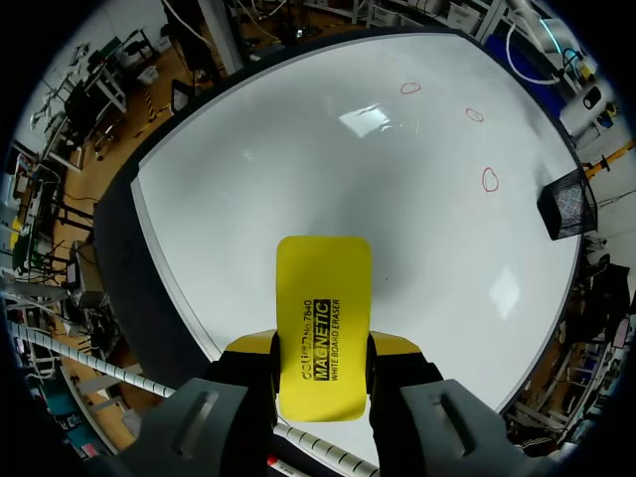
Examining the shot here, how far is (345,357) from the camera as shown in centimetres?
8.8

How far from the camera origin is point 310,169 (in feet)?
0.61

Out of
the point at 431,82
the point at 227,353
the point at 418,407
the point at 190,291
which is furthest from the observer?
the point at 431,82

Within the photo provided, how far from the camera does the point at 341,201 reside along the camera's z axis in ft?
0.59

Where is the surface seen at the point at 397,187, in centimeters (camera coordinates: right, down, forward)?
(7.0, -5.2, 18.4)

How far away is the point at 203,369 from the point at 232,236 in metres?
0.14

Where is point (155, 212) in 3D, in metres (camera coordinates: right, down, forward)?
(-0.193, -0.036, 0.182)

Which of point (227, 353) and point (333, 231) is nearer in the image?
point (227, 353)

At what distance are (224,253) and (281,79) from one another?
23.4 cm

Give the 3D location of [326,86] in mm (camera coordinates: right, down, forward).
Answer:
(4, -194, 208)

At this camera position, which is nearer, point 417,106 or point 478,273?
point 478,273

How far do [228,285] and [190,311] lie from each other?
0.05 meters

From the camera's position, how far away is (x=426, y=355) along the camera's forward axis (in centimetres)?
15.8

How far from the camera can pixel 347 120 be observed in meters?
0.20

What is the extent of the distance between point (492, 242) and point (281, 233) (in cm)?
22.1

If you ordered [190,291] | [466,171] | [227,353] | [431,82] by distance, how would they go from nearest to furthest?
[227,353] < [190,291] < [466,171] < [431,82]

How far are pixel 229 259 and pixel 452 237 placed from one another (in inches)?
8.28

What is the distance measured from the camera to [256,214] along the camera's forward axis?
0.18 m

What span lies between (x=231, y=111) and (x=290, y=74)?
3.85 inches

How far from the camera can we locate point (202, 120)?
20.3 cm

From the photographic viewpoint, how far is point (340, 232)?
17.7 centimetres

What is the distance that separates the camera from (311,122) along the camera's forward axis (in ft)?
0.65

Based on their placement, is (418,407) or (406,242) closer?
(418,407)
